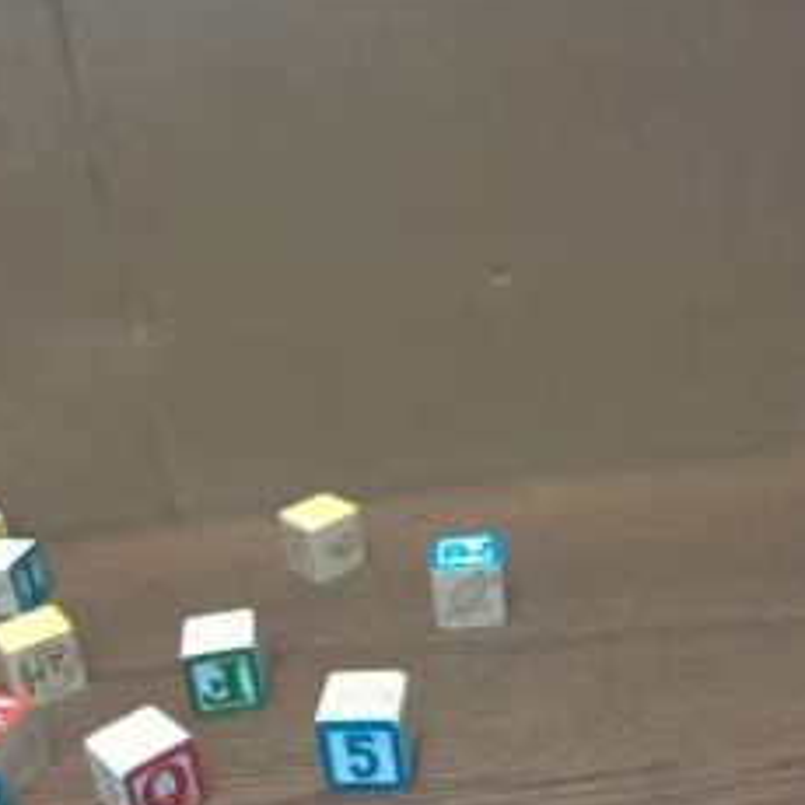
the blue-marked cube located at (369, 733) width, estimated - 3.4 cm
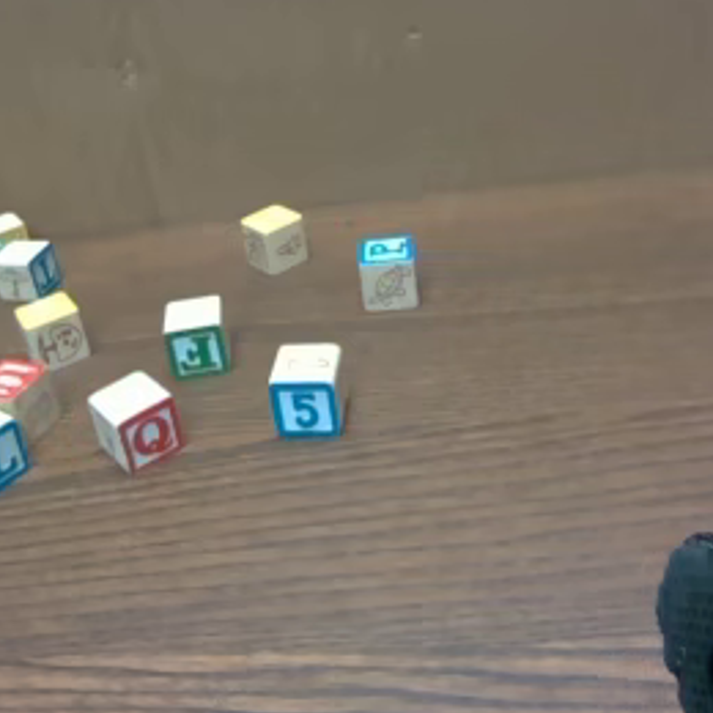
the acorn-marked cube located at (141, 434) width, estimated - 3.8 cm
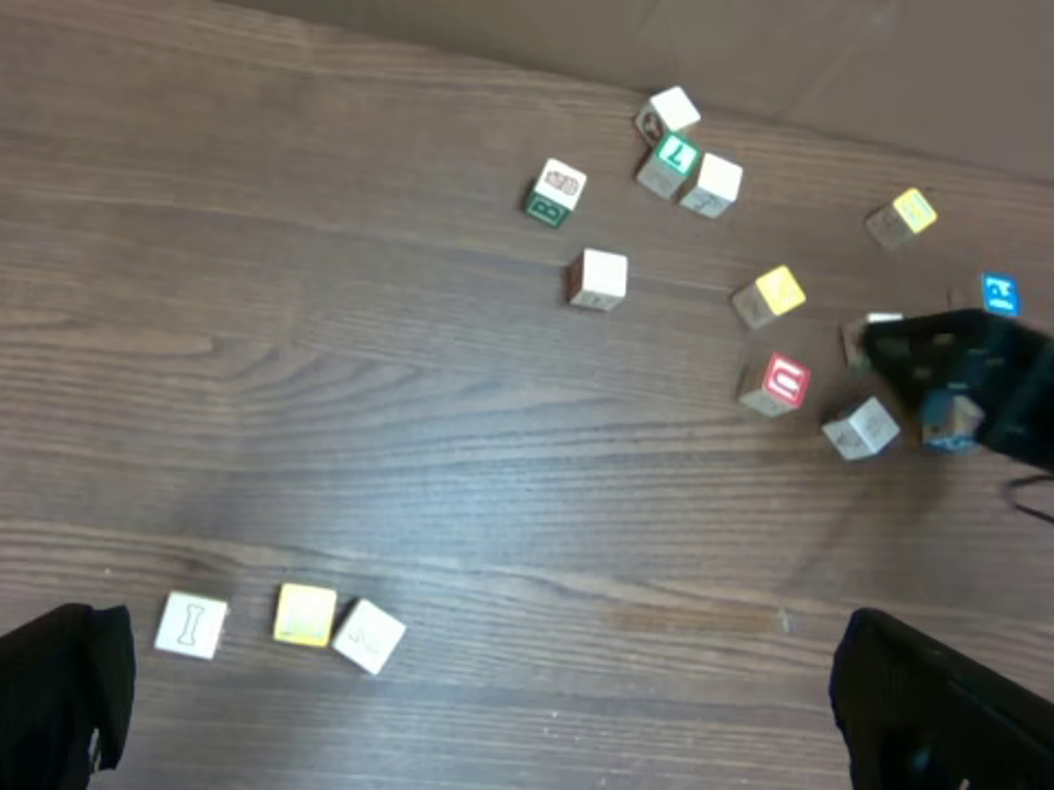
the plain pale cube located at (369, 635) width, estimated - 3.0 cm
